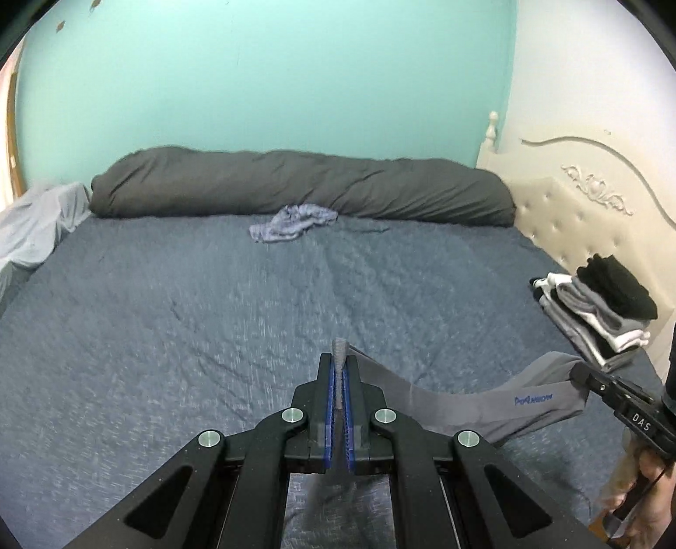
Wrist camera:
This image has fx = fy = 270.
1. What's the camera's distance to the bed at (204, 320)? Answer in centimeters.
About 47.4 centimeters.
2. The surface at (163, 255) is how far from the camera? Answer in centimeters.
About 63.2 centimeters.
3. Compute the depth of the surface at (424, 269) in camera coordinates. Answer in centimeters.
About 75.1 centimeters.
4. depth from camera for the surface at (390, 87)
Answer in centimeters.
About 102.8 centimeters.
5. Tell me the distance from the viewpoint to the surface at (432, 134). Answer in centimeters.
About 119.0 centimeters.
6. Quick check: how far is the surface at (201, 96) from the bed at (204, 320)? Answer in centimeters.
About 101.9 centimeters.
